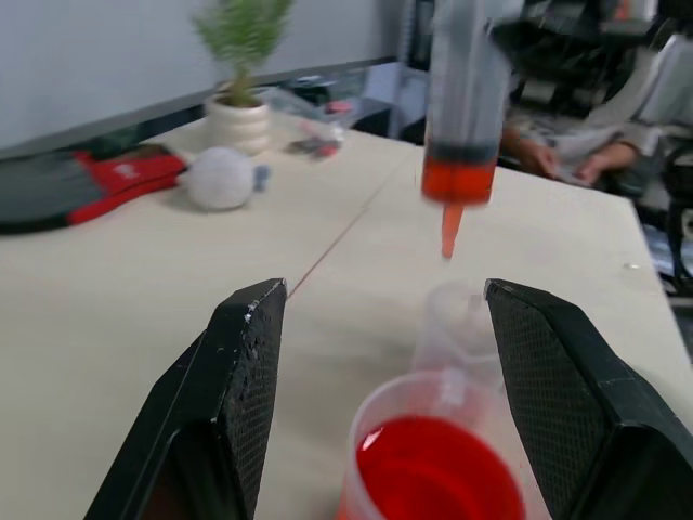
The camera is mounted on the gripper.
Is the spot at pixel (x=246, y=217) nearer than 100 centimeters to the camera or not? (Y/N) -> Y
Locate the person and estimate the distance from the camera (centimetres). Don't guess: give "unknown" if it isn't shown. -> (x=563, y=151), 118 centimeters
